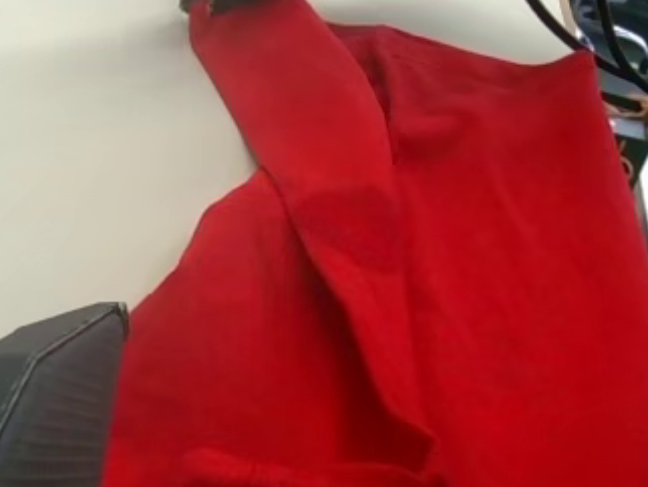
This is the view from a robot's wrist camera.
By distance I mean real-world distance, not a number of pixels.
distance from pixel column 405, row 232 to pixel column 200, row 278 is roughly 2.9 in
The image puts pixel column 405, row 232 at a depth of 10.0 in.
The estimated depth of pixel column 200, row 278 from the camera is 8.3 in.
